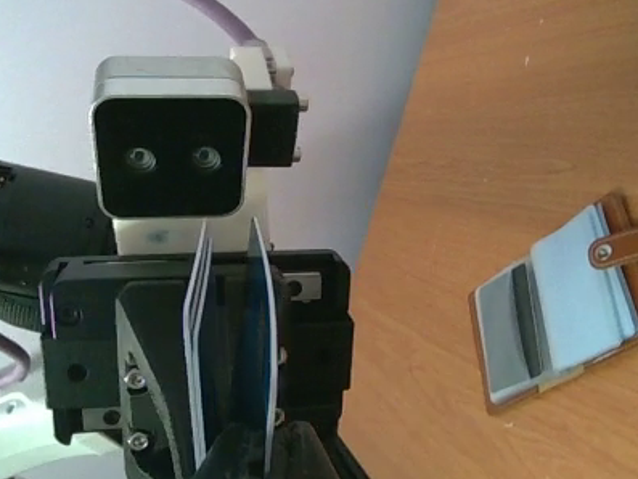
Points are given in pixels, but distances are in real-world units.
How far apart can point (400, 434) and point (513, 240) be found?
0.215 metres

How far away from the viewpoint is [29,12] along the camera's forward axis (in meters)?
0.683

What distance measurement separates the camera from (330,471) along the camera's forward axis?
0.247ft

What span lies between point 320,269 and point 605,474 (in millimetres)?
268

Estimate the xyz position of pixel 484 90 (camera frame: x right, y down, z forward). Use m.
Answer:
(0.157, -0.142, 0.613)

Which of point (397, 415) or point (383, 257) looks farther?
point (383, 257)

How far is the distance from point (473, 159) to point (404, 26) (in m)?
0.298

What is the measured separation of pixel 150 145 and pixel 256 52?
4.5cm

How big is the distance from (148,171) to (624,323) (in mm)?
318

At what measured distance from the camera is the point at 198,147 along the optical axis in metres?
0.170

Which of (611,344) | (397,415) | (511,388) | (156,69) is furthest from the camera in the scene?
(397,415)

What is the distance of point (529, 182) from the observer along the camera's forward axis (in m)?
0.515

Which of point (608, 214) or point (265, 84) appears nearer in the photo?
point (265, 84)

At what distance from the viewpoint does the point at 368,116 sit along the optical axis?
0.827m

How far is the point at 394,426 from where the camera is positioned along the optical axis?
61.3 centimetres

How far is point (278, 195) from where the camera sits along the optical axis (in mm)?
812

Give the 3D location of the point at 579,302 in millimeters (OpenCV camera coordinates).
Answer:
(167, 41, 420)

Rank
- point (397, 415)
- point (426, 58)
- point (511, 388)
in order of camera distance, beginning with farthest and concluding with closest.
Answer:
point (426, 58) → point (397, 415) → point (511, 388)

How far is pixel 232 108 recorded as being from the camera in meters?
0.165

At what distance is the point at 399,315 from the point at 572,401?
10.09 inches

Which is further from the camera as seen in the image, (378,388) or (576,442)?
(378,388)

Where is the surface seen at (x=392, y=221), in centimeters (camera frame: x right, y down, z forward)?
(8.3, -2.2, 73.2)

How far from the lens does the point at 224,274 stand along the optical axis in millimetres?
188
